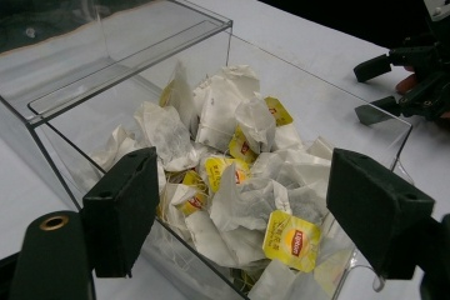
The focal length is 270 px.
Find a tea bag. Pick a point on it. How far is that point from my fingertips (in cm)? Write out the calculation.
Where the fingertips would meet: at (240, 168), depth ≈ 11.4 cm
Tea bag: at (166, 134), depth ≈ 18.7 cm
Ahead = object depth - fingertip depth = 18.7 - 11.4 = 7.3 cm
Right of the fingertips ≈ -4.5 cm
Down from the fingertips ≈ -1.8 cm
Straight-line distance = √(ahead² + right² + down²) = √(7.3² + (-4.5)² + (-1.8)²) = 8.8 cm
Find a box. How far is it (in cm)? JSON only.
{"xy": [58, 79], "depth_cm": 31.6}
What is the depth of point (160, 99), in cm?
20.2
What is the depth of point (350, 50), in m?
0.426
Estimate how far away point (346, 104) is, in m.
0.182
